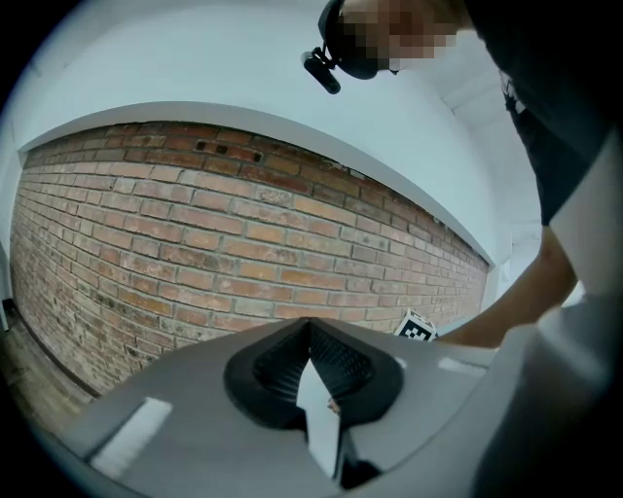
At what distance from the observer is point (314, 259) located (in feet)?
1.51

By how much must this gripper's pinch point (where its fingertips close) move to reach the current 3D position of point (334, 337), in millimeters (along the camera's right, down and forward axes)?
(5, -3, -34)

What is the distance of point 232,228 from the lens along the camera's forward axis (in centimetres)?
38.0

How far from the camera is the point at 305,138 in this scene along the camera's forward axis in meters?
0.35

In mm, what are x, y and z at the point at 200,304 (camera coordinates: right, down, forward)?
(-319, 162, 349)

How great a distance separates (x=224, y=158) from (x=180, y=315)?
491mm

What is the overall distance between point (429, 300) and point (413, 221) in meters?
0.48

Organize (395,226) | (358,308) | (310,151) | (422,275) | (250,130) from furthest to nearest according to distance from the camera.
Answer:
(422,275)
(395,226)
(358,308)
(310,151)
(250,130)

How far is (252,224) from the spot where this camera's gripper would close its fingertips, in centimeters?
36.1

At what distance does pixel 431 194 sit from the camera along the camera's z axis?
470 millimetres

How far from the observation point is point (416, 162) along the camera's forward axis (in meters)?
0.44

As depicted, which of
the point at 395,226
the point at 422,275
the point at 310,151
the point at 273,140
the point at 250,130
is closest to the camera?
the point at 250,130

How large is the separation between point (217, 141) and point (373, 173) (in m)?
0.52

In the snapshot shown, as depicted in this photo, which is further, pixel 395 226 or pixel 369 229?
pixel 395 226

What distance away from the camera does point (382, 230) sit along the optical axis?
0.55 m

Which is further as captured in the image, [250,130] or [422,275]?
[422,275]

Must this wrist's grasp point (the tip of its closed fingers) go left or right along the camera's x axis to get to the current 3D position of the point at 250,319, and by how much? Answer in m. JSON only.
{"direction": "left", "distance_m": 0.189}

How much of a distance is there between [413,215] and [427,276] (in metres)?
0.35

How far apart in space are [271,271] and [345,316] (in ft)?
1.02

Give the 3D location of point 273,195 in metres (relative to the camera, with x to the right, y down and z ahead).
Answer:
(-0.114, -0.161, 0.417)

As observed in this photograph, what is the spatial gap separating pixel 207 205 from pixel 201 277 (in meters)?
0.20

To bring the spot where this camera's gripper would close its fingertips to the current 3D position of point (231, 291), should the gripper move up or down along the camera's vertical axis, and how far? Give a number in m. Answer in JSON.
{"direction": "down", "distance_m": 0.069}

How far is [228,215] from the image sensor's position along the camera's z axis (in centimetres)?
37.9

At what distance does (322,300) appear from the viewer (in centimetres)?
47.1

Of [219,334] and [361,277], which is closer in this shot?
[219,334]

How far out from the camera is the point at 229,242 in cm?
37.9

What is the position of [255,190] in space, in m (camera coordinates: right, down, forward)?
(-0.164, -0.173, 0.401)
